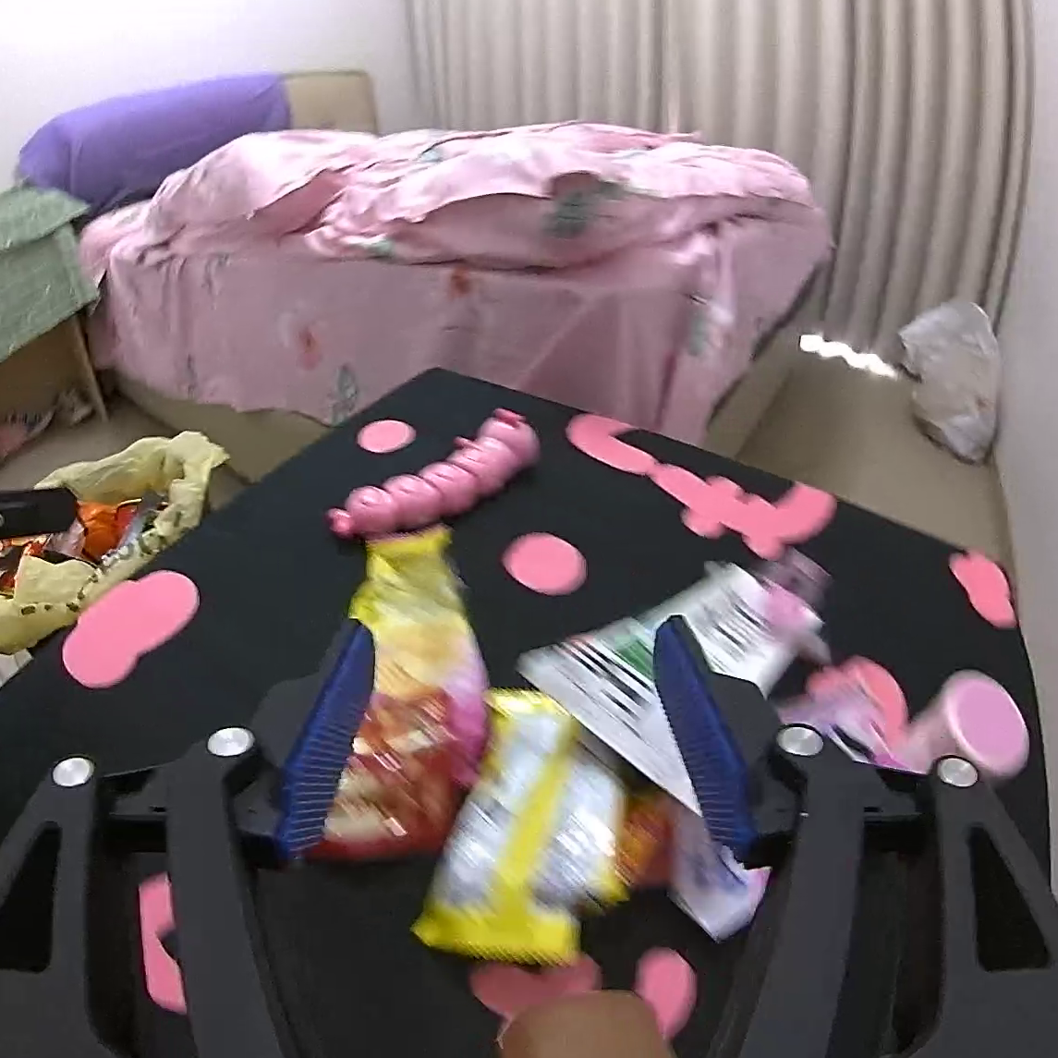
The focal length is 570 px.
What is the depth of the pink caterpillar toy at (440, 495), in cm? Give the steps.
Physical span ≈ 3.6 cm
Edge pixels: (425, 466), (453, 517)
Span in the image = √((453 − 425)² + (517 − 466)²) = 58 px
Distance = focal length × physical span ÷ span in the image = 570 × 3.6 ÷ 58 = 35.4 cm
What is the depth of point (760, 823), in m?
0.064
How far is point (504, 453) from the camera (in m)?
0.368
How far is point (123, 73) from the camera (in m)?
1.331
